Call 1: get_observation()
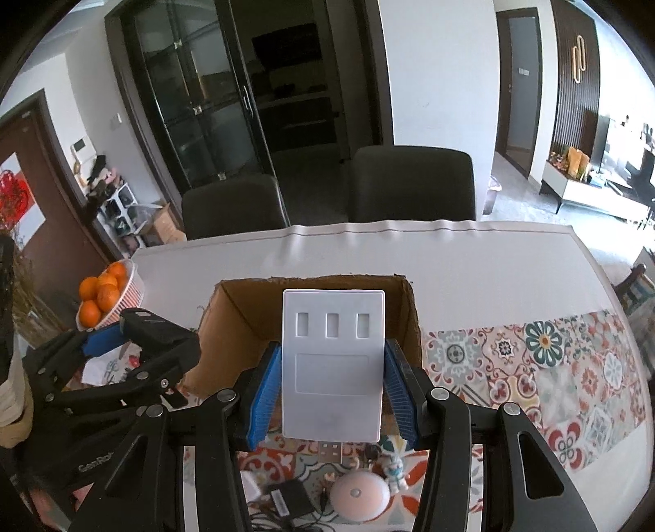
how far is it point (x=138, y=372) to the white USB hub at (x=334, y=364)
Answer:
0.101 meters.
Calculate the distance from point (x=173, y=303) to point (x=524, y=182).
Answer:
3.170 meters.
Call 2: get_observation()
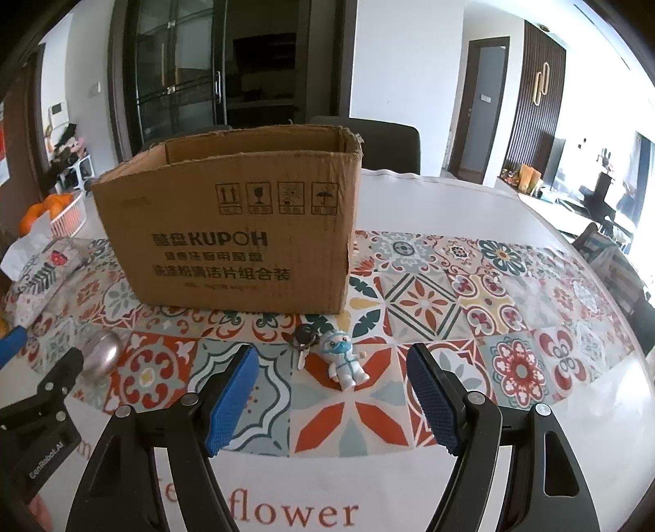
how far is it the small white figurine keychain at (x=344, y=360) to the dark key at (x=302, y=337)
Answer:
0.048 meters.
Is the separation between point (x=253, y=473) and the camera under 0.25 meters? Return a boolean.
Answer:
True
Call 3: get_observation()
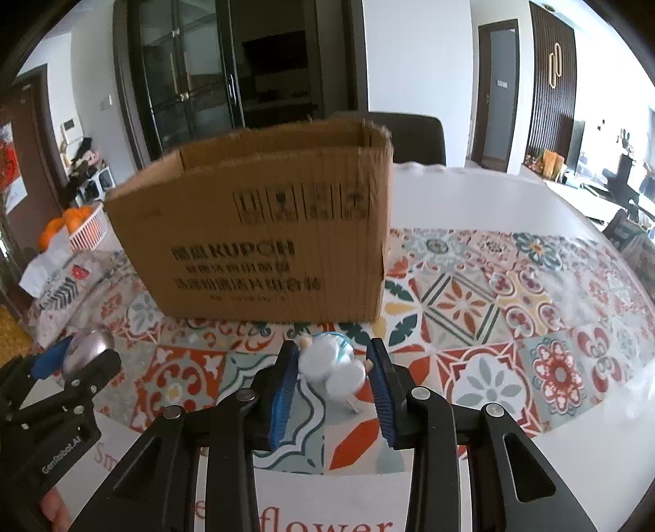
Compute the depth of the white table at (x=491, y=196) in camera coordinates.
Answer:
0.420 meters.
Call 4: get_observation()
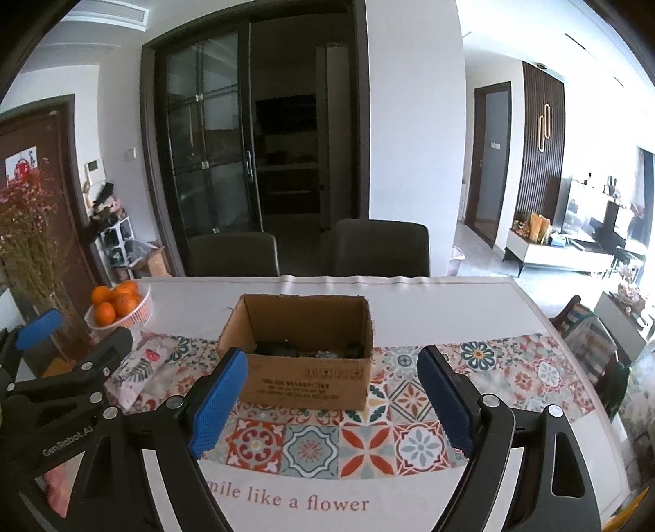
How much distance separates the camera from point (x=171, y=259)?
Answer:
1.755 meters.
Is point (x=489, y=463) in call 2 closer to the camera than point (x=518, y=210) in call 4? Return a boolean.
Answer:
True
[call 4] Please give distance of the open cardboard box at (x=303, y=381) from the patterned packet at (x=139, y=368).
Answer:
0.385 meters.
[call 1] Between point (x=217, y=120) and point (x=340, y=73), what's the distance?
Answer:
0.773 meters.
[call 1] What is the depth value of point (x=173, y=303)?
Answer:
0.512 meters.
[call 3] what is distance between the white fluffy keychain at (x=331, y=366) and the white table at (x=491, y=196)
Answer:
0.502 meters.
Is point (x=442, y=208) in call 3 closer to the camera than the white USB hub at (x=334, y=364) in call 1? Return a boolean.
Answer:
False
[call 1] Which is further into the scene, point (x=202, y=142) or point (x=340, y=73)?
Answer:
Point (x=202, y=142).
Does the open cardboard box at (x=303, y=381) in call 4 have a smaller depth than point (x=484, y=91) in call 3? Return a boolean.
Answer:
True
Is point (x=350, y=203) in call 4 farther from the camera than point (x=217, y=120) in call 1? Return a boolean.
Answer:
True
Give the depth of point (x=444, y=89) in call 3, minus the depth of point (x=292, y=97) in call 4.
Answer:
-1.633 meters.
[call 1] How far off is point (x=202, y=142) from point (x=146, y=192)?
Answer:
0.623 meters.
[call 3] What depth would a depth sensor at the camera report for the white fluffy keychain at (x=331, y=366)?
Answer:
0.104 meters.
